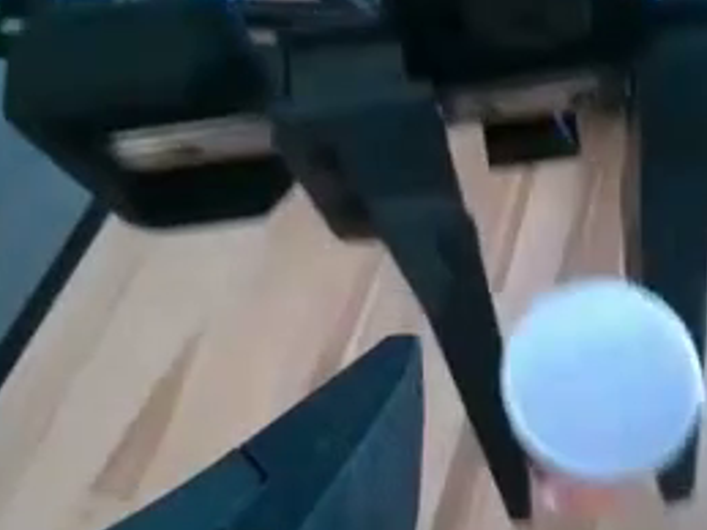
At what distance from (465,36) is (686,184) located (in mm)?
48

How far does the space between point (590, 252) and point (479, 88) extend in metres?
0.406

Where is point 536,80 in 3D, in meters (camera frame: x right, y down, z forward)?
(0.034, -0.035, 0.161)

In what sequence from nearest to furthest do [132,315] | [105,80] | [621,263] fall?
[105,80] → [621,263] → [132,315]

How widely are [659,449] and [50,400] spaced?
1.839 ft

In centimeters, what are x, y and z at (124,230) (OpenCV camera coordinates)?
(-16.4, -2.6, 68.5)

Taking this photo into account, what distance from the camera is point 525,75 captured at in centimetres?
16.1

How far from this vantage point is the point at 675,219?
0.150 metres

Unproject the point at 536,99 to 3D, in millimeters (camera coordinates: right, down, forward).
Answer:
(35, -32, 165)

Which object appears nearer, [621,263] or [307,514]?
[307,514]

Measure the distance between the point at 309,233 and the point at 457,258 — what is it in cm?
46.3

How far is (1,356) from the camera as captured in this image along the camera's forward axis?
65.0 centimetres

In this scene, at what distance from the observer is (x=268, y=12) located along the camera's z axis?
770mm

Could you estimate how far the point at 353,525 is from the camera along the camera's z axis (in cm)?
7.4

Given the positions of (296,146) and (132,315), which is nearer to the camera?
(296,146)

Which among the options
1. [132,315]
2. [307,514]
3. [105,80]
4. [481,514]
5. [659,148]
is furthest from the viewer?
[132,315]

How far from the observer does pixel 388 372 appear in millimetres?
93

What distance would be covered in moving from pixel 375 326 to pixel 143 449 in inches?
6.20

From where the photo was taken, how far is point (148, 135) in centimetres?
17.6

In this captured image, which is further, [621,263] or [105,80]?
[621,263]

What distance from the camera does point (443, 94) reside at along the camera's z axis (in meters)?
0.167

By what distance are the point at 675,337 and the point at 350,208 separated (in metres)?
0.082

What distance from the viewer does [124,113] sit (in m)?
0.171
